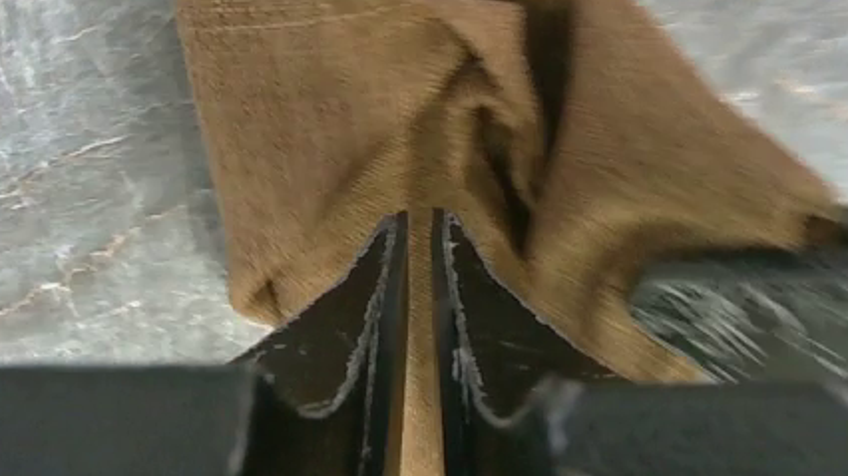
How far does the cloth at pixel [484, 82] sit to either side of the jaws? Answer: Should be 13 millimeters to the right.
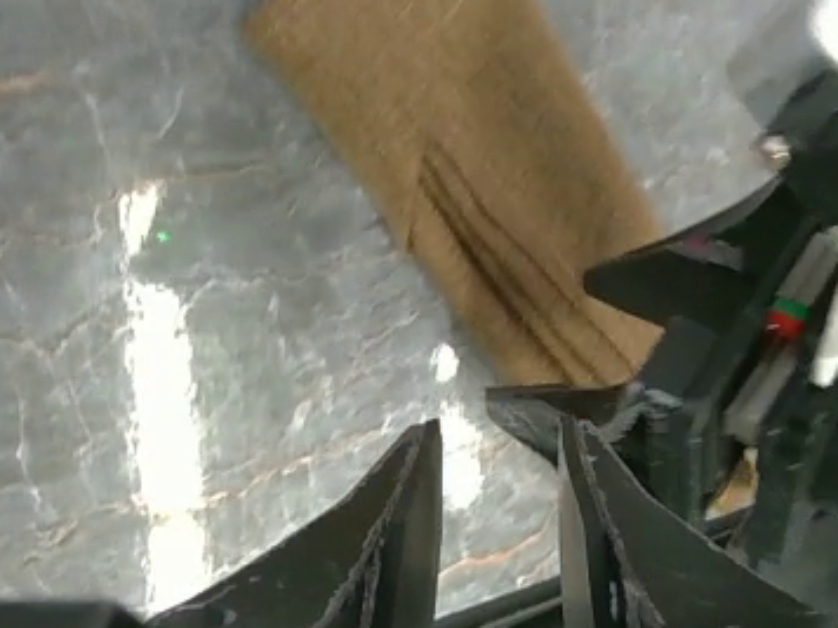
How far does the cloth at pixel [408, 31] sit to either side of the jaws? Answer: Should be 27 millimeters to the left.
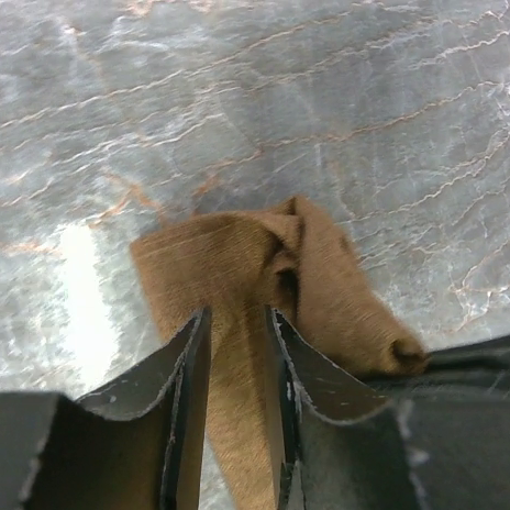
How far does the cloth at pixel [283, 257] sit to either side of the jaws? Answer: Should be 16 millimeters to the right.
